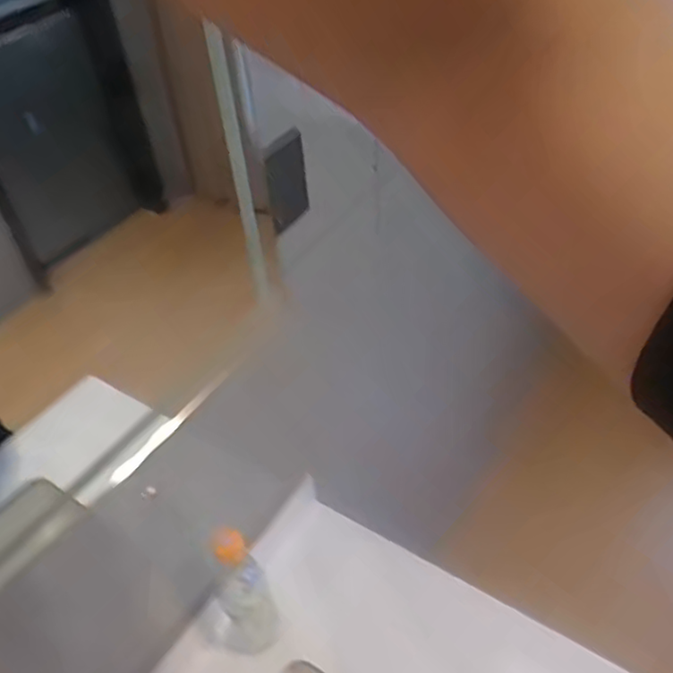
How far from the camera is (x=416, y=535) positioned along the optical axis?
31.50 inches

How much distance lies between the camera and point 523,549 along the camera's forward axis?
0.691 meters

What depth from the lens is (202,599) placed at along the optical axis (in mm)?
747

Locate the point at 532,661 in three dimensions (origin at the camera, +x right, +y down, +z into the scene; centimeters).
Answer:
(21.5, 35.6, 69.4)

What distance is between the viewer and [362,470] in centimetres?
81.8

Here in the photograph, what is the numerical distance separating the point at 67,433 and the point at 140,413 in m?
0.110

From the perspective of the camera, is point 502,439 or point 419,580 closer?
point 502,439

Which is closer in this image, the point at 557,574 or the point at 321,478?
the point at 557,574

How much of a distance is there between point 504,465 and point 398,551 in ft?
0.741

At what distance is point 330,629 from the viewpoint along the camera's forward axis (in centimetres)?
73.3

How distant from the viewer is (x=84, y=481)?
0.930m

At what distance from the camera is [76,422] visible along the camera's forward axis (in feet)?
3.241

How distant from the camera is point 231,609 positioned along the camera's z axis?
0.690 m

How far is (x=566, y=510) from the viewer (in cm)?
63.0

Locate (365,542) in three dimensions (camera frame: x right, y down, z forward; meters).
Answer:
(0.037, 0.260, 0.799)

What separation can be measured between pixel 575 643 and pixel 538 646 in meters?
0.043

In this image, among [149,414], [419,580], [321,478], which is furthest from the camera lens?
[149,414]

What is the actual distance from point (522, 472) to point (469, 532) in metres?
0.132

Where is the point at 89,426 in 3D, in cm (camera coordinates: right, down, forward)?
(-38.3, 13.9, 98.2)

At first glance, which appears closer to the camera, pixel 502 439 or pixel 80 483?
pixel 502 439

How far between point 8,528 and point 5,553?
35 millimetres

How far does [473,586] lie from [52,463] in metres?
0.618

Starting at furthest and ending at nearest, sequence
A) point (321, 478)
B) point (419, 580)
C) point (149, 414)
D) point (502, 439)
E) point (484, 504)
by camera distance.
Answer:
point (149, 414), point (321, 478), point (419, 580), point (484, 504), point (502, 439)
